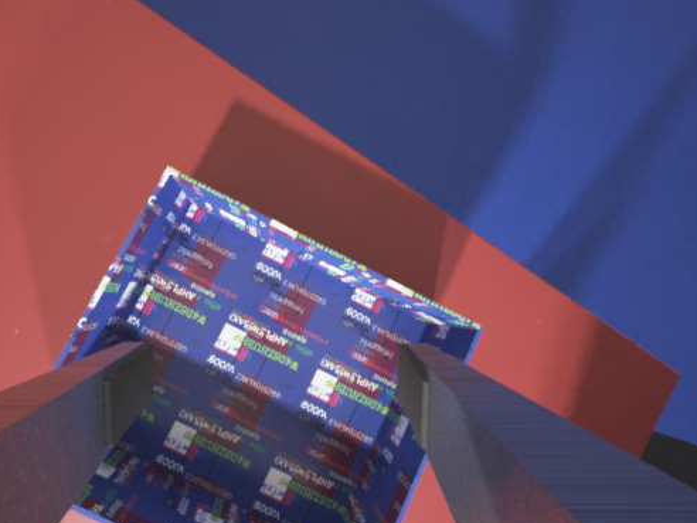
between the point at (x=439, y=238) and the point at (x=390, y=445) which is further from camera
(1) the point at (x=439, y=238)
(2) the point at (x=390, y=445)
1
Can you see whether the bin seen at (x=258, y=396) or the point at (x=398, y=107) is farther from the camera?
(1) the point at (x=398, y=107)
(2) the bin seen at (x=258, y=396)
1
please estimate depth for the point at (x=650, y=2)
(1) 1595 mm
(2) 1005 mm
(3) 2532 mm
1
